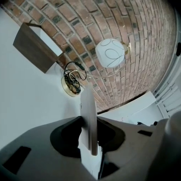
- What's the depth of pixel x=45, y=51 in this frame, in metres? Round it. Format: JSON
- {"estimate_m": 0.12}
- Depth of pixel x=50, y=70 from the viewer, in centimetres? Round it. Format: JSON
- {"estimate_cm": 21}
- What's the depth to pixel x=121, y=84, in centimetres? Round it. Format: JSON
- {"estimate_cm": 58}
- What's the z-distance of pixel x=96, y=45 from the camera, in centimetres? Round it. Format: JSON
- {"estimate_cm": 25}
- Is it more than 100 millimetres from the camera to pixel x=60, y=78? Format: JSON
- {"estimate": true}
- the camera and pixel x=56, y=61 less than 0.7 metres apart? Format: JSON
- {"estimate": true}
